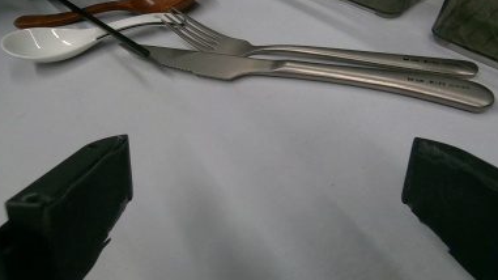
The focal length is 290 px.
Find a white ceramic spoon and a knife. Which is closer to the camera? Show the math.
White ceramic spoon: pixel (42, 45), depth ≈ 21.7 cm
Knife: pixel (452, 92), depth ≈ 14.3 cm
Comparison: 14.3 < 21.7
Closer to the camera: knife
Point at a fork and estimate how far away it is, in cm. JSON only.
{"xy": [205, 39], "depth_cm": 20.6}
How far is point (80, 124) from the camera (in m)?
0.17
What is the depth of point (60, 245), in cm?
5.2
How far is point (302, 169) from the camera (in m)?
0.13
